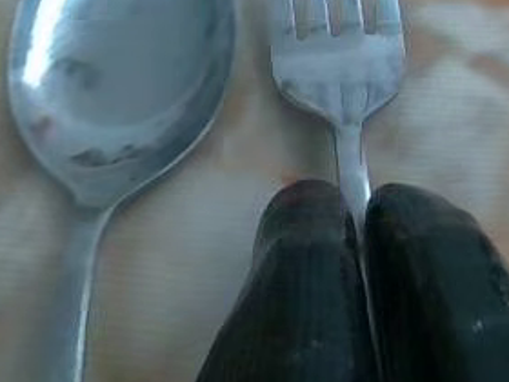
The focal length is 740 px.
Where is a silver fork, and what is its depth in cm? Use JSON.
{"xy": [340, 75], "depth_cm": 13.1}
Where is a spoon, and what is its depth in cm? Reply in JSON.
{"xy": [122, 33], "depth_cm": 13.1}
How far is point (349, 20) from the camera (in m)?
0.139
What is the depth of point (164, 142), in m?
0.125
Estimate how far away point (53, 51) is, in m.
0.132
